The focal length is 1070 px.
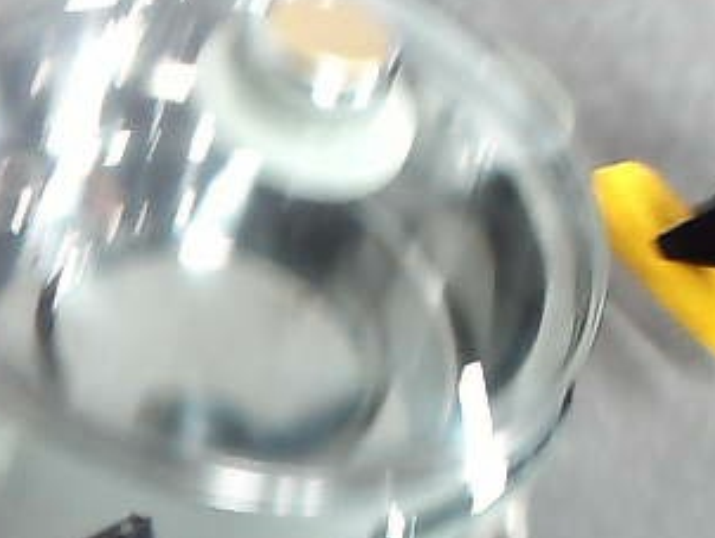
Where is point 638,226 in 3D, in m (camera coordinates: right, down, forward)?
(0.145, -0.023, 0.548)

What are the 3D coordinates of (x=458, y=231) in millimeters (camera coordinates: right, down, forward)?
(42, -16, 455)

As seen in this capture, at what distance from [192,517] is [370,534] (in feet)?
0.172

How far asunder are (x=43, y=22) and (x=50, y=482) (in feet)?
0.548

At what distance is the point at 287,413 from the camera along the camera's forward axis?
1.454ft

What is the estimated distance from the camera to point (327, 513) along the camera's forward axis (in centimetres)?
30.6

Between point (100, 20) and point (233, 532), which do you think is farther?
point (100, 20)

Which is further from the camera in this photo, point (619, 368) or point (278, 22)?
point (619, 368)

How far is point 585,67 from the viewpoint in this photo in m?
0.707

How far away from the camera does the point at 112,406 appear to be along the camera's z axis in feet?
1.343

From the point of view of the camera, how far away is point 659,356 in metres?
0.558

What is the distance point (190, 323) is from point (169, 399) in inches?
1.55

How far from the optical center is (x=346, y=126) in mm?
338

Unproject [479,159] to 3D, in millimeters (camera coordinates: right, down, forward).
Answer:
(50, -45, 442)

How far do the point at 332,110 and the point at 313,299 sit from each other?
0.158m

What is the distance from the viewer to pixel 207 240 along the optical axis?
0.470m

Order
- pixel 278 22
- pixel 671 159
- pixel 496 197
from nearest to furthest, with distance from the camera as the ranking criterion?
pixel 278 22 → pixel 496 197 → pixel 671 159

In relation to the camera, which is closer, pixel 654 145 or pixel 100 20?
pixel 100 20

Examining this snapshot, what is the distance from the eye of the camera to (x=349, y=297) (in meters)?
0.472

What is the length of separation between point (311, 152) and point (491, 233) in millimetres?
127

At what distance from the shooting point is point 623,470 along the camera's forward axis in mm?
503

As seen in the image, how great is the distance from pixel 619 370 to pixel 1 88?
12.55 inches

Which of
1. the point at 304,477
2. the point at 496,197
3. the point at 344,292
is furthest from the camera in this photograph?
the point at 344,292
